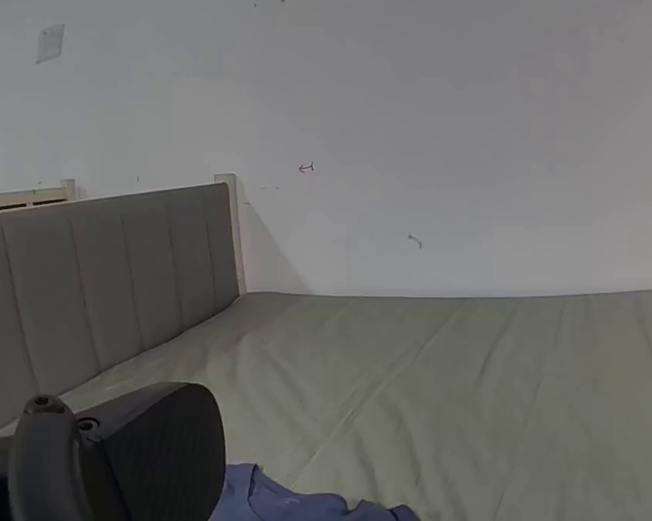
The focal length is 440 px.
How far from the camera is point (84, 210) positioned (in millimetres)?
874

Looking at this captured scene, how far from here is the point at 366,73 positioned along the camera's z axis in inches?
47.96

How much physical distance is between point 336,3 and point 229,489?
127.6 centimetres

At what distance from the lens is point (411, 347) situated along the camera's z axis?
94.0cm

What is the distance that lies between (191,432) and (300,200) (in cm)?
131.4

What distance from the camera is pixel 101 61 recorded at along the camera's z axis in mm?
1606

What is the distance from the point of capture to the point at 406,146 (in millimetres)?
1224

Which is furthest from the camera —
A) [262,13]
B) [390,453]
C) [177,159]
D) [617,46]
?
[177,159]

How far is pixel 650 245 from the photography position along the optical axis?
1022 millimetres

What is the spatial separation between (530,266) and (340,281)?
58.5 centimetres

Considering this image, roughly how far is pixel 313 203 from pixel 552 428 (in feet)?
3.207

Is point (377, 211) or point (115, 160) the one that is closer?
point (377, 211)

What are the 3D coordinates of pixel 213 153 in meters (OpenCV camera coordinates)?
(-0.397, -0.345, 1.468)

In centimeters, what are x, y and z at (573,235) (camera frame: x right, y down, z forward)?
(69.5, -5.6, 110.4)

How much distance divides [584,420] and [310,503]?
0.415 meters

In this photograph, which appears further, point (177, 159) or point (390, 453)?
point (177, 159)

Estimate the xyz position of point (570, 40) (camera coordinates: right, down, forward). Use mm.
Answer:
(662, -618, 977)

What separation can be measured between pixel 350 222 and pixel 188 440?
4.150ft

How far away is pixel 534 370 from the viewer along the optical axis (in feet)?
2.449

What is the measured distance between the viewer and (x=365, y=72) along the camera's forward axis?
1.219m

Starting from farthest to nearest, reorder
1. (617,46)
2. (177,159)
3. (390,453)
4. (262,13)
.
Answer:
1. (177,159)
2. (262,13)
3. (617,46)
4. (390,453)

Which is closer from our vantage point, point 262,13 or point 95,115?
point 262,13

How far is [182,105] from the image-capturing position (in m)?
1.481
